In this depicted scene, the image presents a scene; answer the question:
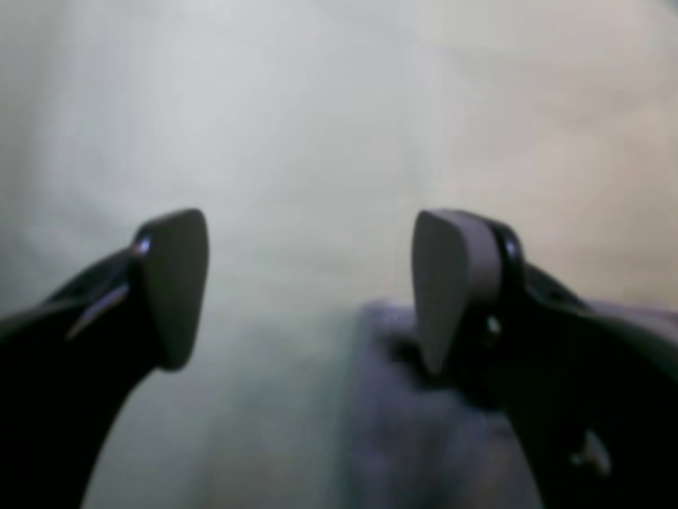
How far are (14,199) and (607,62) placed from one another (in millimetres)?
452

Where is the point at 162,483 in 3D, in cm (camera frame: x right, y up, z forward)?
(-7.8, -10.1, 16.2)

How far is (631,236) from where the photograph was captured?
292mm

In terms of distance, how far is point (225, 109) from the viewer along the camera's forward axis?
23.1 centimetres

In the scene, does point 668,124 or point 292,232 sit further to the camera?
point 668,124

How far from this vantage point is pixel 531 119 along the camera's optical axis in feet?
0.991

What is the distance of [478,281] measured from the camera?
0.081m

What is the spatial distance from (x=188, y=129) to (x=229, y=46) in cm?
7.0

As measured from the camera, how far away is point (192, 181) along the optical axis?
210 millimetres

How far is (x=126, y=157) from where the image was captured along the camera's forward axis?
0.204 metres

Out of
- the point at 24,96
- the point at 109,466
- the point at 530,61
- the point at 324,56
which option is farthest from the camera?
the point at 530,61

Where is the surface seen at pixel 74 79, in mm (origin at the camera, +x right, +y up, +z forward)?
(-153, 101, 212)

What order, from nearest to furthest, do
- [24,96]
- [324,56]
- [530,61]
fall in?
[24,96] → [324,56] → [530,61]

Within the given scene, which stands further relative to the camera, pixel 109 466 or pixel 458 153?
pixel 458 153

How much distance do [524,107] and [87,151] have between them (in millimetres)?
303

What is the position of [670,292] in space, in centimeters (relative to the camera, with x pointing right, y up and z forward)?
(23.5, -2.7, 28.6)

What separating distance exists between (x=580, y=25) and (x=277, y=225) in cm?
34.2

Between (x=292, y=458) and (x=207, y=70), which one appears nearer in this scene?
(x=292, y=458)

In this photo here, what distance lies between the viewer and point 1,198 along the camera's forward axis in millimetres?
180

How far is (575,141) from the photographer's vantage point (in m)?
0.308

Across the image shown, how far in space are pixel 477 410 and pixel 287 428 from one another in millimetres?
97

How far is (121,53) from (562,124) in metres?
0.318

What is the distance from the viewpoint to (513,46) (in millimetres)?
322
